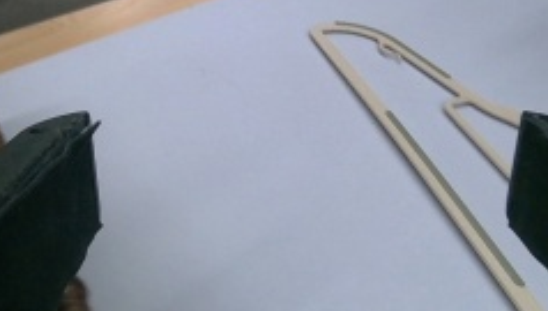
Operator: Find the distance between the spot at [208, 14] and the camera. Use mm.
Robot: Approximately 476 mm
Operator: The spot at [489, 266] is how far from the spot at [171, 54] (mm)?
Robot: Approximately 292 mm
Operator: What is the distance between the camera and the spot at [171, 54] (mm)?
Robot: Approximately 429 mm
